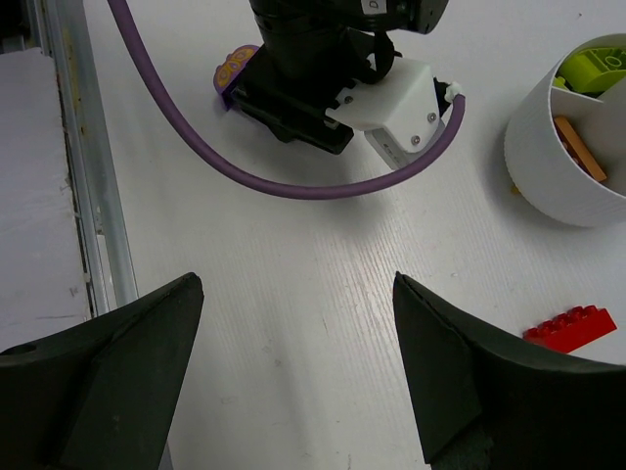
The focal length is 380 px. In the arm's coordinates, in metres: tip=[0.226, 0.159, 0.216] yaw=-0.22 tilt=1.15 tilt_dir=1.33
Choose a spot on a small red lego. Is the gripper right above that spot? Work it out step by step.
Small red lego: at (579, 327)
Where the gripper would land: (296, 316)
Error right in the image ≈ 0.239 m
Error up in the image ≈ -0.009 m
Image right, in the arm's axes = (cos(yaw), sin(yaw)) = (cos(-0.22), sin(-0.22)) = (0.976, -0.218)
Image up, in the arm's axes = (-sin(yaw), cos(yaw)) = (0.218, 0.976)
Move = error right × image right + error up × image up = 0.239 × (0.976, -0.218) + (-0.009) × (0.218, 0.976) = (0.231, -0.061) m
Target = tip + move = (0.226, 0.159) + (0.231, -0.061) = (0.457, 0.098) m
Distance to move = √(0.231² + (-0.061)²) = 0.239 m
Lined up (within 0.02 m)? 0.239 ≥ 0.02, so no
